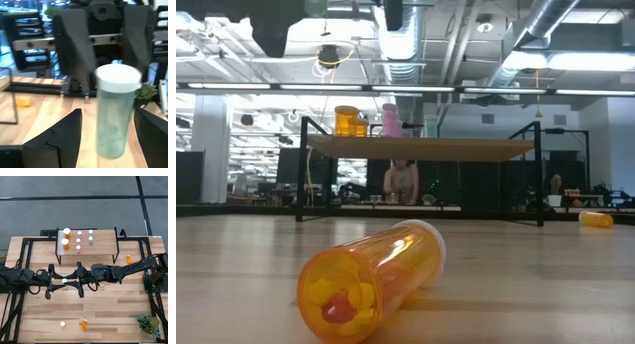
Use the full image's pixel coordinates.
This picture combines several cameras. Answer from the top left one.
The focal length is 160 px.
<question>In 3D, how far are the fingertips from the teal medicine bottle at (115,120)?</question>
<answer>about 0.8 inches</answer>
